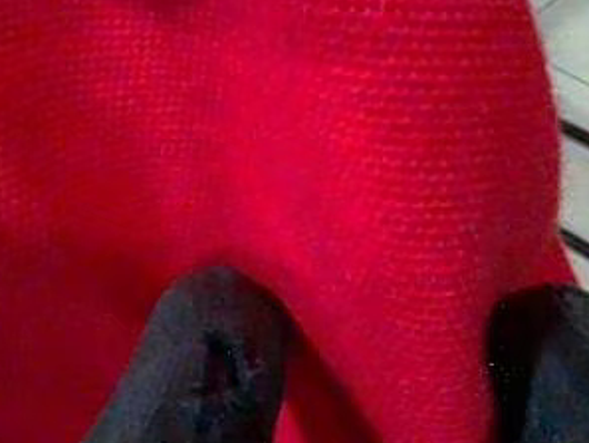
[INFO] camera-to-point column 588, row 328 distance: 7.4 cm.
[INFO] direct distance point column 187, row 283–point column 568, row 376: 3.9 cm.
[INFO] depth of point column 64, row 92: 8.6 cm.
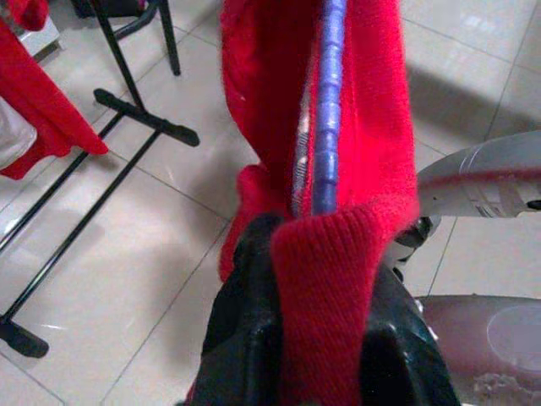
[INFO] camera-to-point column 96, row 319 distance: 81.6 cm.
[INFO] direct distance point column 500, row 193–point column 96, row 319: 85.3 cm.
[INFO] depth of point column 149, row 167: 99.8 cm.
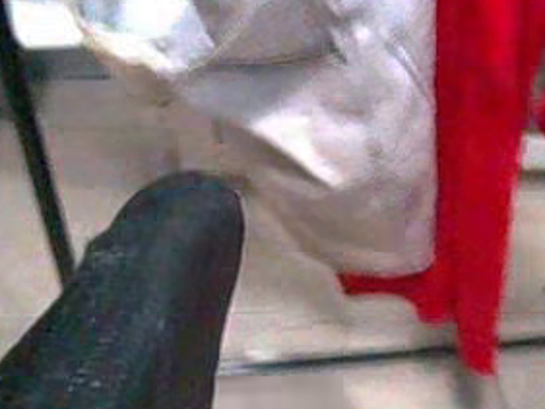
[INFO] camera-to-point column 468, row 285 distance: 77.8 cm.
[INFO] direct distance point column 361, row 28–point column 474, row 20: 11.2 cm.
[INFO] depth of point column 402, row 187: 68.1 cm.
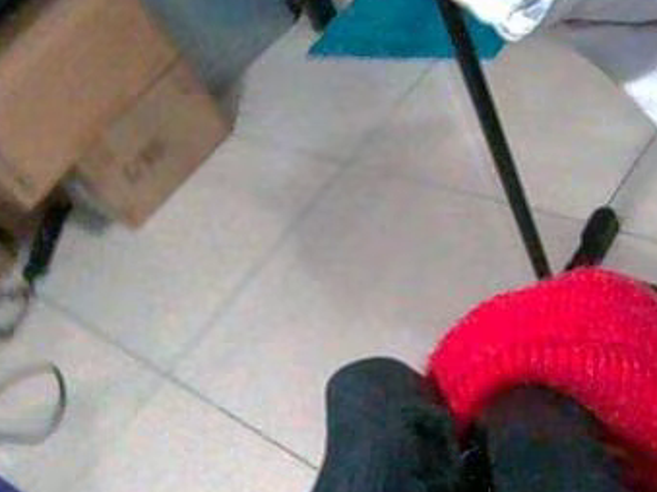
[INFO] camera-to-point column 630, row 372 distance: 7.5 cm.
[INFO] direct distance point column 448, row 24–point column 464, row 399: 74.7 cm.
[INFO] depth of point column 582, row 281: 8.6 cm.
